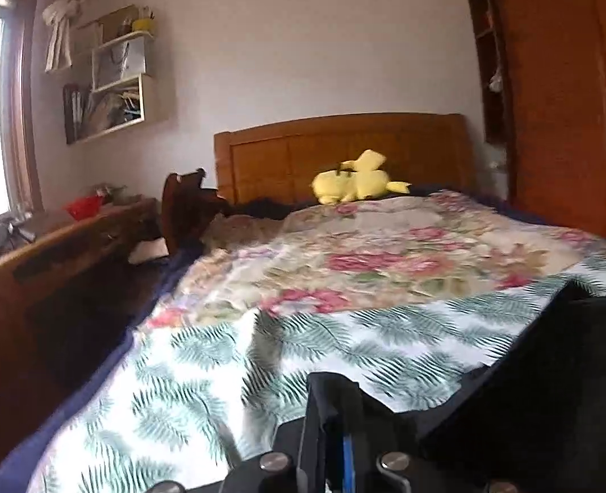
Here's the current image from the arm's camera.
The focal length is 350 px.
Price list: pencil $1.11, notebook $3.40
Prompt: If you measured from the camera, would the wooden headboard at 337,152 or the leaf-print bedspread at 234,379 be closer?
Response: the leaf-print bedspread

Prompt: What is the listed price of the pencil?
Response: $1.11

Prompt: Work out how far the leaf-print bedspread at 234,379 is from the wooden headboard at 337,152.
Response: approx. 156.0 cm

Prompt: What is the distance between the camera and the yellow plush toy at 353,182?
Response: approx. 170.8 cm

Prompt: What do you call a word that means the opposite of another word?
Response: It is called an antonym.

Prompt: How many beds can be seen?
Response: There is one bed.

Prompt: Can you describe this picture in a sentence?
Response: A bedroom with a large bed covered in patterned bedding, a yellow soft toy near the headboard, a desk on the left and shelves on the wall, with dark gripper parts in the foreground.

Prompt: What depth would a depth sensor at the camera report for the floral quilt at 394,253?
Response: approx. 108.6 cm

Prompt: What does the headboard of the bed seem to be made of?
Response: It seems to be made of wood.

